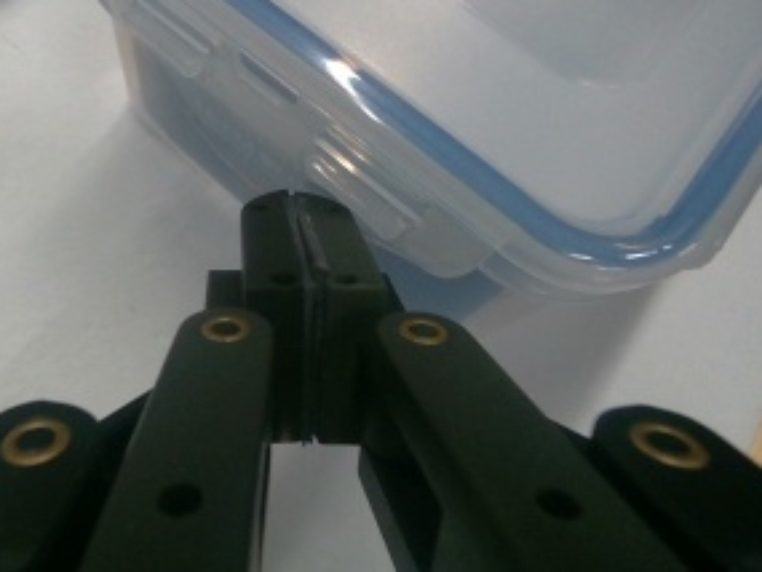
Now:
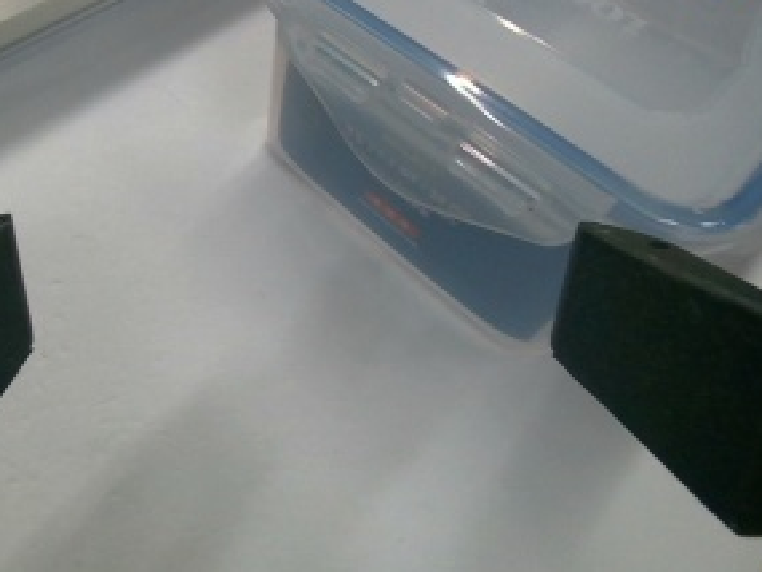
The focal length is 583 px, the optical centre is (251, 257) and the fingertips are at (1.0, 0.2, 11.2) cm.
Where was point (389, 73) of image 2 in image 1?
[224, 38]
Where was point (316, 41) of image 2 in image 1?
out of view
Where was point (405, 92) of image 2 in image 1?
[247, 65]
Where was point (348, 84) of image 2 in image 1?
[174, 50]
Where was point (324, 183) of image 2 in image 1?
[198, 157]
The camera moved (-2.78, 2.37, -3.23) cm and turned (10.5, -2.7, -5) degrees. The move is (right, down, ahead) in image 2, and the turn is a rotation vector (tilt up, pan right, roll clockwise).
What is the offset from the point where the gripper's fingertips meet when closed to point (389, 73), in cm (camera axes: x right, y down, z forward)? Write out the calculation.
Match in image 1: (224, 38)
Lens distortion: small
Without the rotation = (224, 38) rotated by (-10.5, 2.7, 5) degrees = (266, 153)
Shift in x = 266 - 389 = -123 px
Pixels from centre = 266 - 251 = 15 px
Depth = (focal length * move right - pixels from centre * move ahead) / shift = (583 * (-2.78) - 15 * (-3.23)) / (-123) = (-1620.74 - (-48.45)) / (-123) = -1572.29 / (-123) = 12.8 cm
Right of the camera = (x - centre x) * depth / focal length = (389 - 251) * 12.8 / 583 = 3.0 cm
Down from the camera = (y - centre y) * depth / focal length = (73 - 257) * 12.8 / 583 = -4.0 cm
From the fingertips = (right, down, depth) - fingertips = (3.0, -4.0, 12.8) - (1.0, 0.2, 11.2) = (2.0, -4.2, 1.6) cm
Between the fingers? no
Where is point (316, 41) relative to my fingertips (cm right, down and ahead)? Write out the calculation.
Match in image 1: out of view, so can't triangulate
Estimated depth: about 13.9 cm
Right of the camera = (x - centre x) * depth / focal length = (316 - 251) * 13.9 / 583 = 1.5 cm
Down from the camera = (y - centre y) * depth / focal length = (41 - 257) * 13.9 / 583 = -5.1 cm
From the fingertips = (right, down, depth) - fingertips = (1.5, -5.1, 13.9) - (1.0, 0.2, 11.2) = (0.5, -5.3, 2.7) cm
Between the fingers? no
